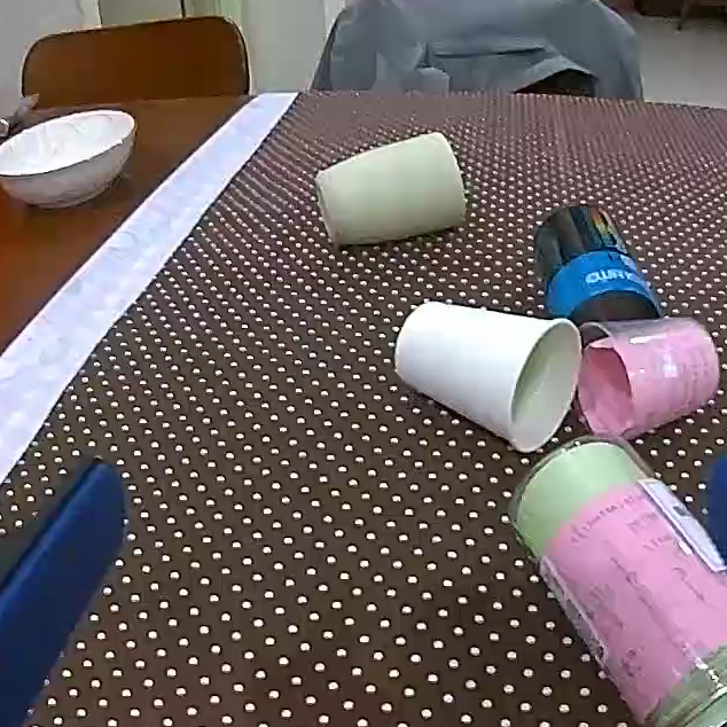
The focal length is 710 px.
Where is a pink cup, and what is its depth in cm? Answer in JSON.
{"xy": [645, 374], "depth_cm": 34.7}
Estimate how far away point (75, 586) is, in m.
0.087
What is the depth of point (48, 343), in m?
0.467
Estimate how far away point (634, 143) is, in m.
0.735
